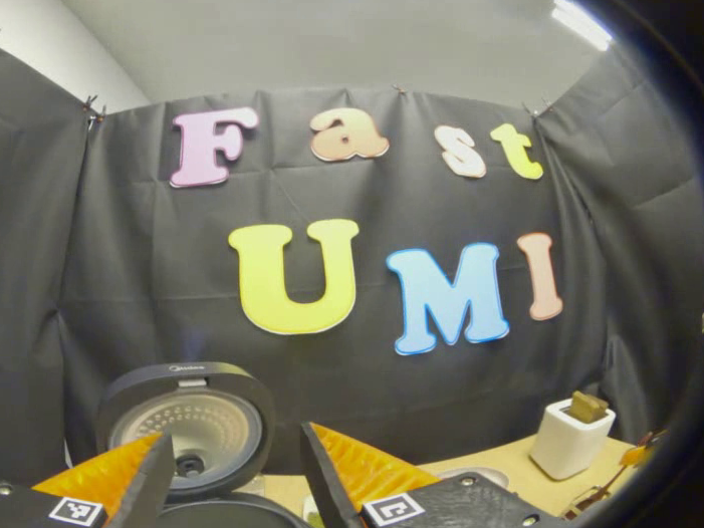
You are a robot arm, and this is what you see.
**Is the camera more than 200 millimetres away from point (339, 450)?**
no

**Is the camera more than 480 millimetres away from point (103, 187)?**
yes

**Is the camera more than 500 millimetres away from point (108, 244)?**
yes

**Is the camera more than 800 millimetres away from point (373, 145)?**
yes

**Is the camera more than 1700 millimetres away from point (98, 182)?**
no

